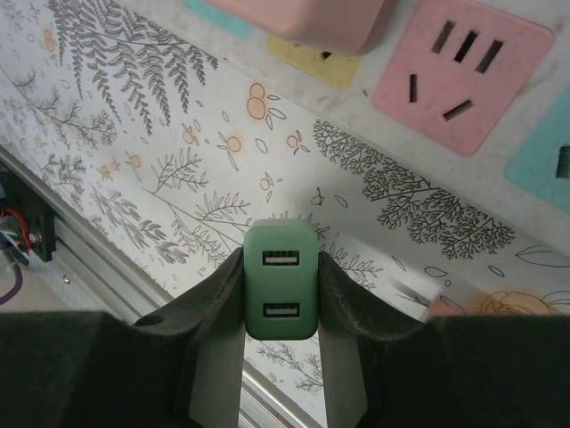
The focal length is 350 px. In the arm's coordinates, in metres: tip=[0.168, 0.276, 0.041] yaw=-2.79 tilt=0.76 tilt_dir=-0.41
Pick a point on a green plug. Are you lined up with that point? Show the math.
Green plug: pixel (280, 283)
Where the gripper would land, going straight down: (316, 234)
Gap right in the image ≈ 0.018 m (measured in the arm's xy plane; from this camera angle, the point appears left of the landing spot)
Gap up in the image ≈ 0.007 m (measured in the arm's xy plane; from this camera angle, the point appears below the landing spot)
Image right, in the arm's axes = (cos(yaw), sin(yaw)) = (cos(-2.79), sin(-2.79)) = (-0.939, -0.344)
Image up, in the arm's axes = (-sin(yaw), cos(yaw)) = (0.344, -0.939)
Move = gap right × image right + gap up × image up = 0.018 × (-0.939, -0.344) + 0.007 × (0.344, -0.939) = (-0.014, -0.013) m
Goal = tip + move = (0.168, 0.276) + (-0.014, -0.013) = (0.154, 0.263) m
Distance to move = √((-0.014)² + (-0.013)²) = 0.019 m
Lined up (within 0.02 m)? 0.019 < 0.02, so yes
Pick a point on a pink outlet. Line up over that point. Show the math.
Pink outlet: pixel (471, 71)
Where the gripper would land, going straight down: (316, 234)
Gap right in the image ≈ 0.061 m
Gap up in the image ≈ 0.073 m
Image right, in the arm's axes = (cos(yaw), sin(yaw)) = (cos(-2.79), sin(-2.79)) = (-0.939, -0.344)
Image up, in the arm's axes = (-sin(yaw), cos(yaw)) = (0.344, -0.939)
Move = gap right × image right + gap up × image up = 0.061 × (-0.939, -0.344) + 0.073 × (0.344, -0.939) = (-0.032, -0.090) m
Goal = tip + move = (0.168, 0.276) + (-0.032, -0.090) = (0.136, 0.186) m
Distance to move = √((-0.032)² + (-0.090)²) = 0.096 m
Lined up before moving (within 0.02 m)? 0.096 ≥ 0.02, so no
